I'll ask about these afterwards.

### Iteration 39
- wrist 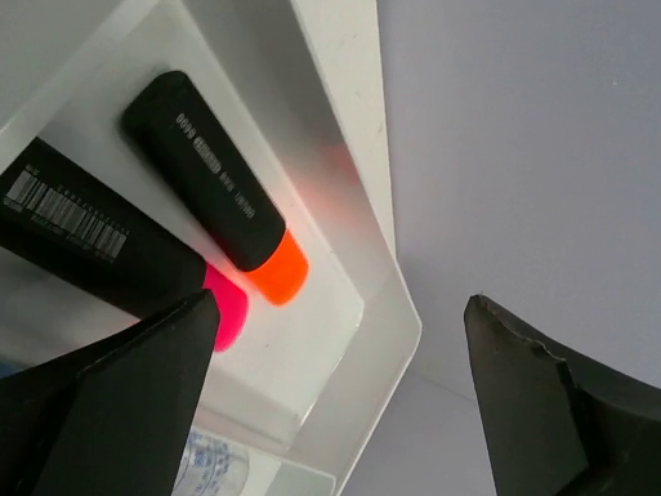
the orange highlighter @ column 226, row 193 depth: 15.9 cm
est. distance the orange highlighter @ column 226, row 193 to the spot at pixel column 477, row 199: 16.6 cm
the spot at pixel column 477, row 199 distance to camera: 27.9 cm

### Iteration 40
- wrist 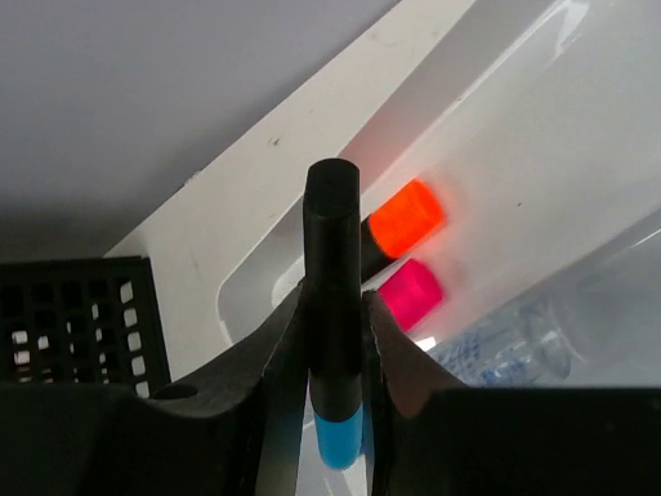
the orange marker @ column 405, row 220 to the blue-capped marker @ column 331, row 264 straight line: 12.8 cm
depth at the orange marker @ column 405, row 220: 23.7 cm
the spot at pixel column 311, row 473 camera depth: 28.2 cm

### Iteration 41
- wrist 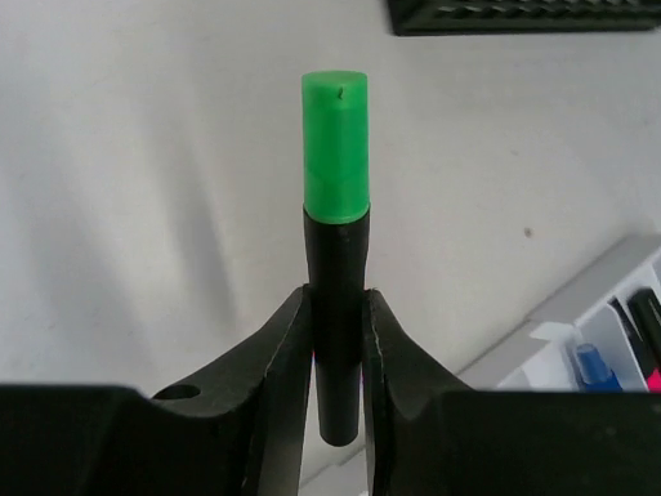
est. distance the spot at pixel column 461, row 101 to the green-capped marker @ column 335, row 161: 24.7 cm
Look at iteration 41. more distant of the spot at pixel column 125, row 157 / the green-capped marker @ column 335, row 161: The spot at pixel column 125, row 157
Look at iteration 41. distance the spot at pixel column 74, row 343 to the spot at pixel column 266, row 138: 14.0 cm
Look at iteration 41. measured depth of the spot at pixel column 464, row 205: 32.2 cm
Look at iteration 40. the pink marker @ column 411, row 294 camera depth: 23.4 cm
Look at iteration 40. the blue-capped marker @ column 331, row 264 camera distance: 11.5 cm
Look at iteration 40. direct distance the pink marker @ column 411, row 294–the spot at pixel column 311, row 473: 12.5 cm
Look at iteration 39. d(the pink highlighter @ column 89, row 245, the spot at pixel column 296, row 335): 15.0 cm
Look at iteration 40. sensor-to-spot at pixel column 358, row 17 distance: 26.8 cm
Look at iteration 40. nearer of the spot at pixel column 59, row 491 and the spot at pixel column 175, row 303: The spot at pixel column 59, row 491
